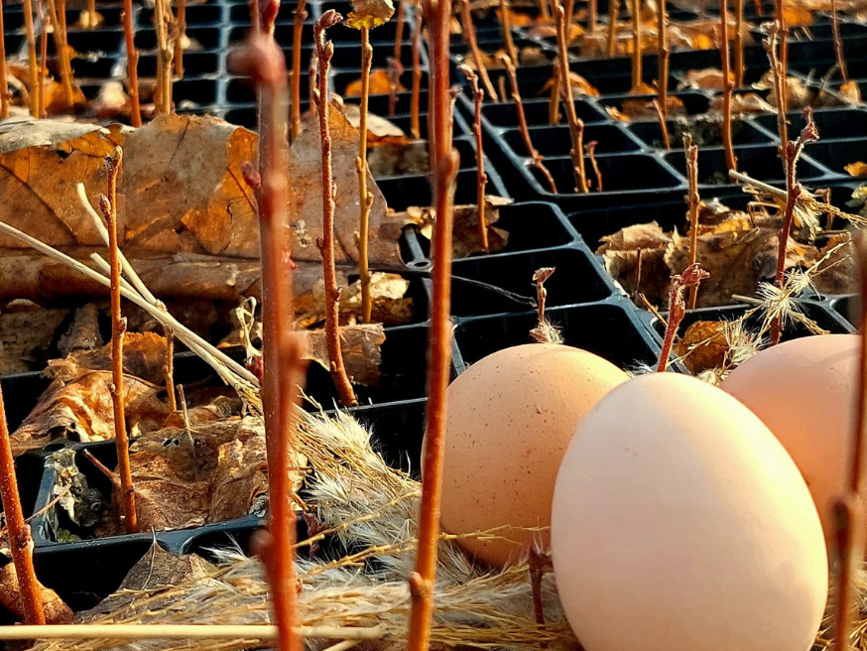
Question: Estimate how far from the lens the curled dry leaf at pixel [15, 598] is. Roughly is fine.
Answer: 36 cm.

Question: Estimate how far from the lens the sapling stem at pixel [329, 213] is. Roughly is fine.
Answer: 42 cm.

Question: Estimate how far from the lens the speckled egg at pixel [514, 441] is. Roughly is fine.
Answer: 33 cm.

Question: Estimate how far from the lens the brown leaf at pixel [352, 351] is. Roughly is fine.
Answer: 47 cm.

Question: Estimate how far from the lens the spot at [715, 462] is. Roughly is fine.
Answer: 30 cm.

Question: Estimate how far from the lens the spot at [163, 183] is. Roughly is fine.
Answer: 51 cm.

